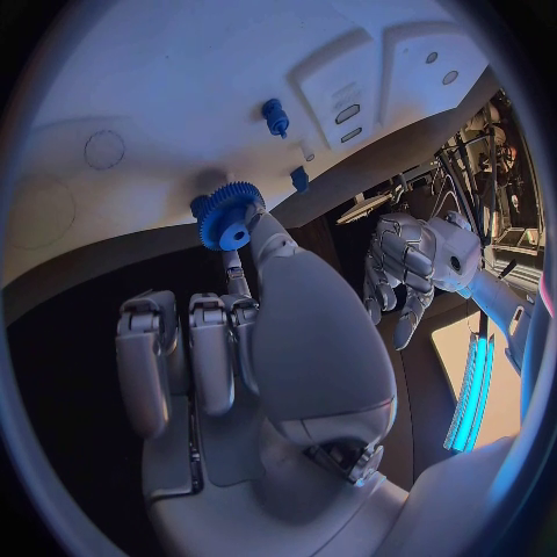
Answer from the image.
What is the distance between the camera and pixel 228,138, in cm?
About 9.1 centimetres from the camera.

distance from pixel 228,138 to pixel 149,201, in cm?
Best guess: 7.6 centimetres.

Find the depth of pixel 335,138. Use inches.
Pixel 335,138 sits about 5.0 inches away.

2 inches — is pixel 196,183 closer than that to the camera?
no

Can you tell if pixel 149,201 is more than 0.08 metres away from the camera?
yes

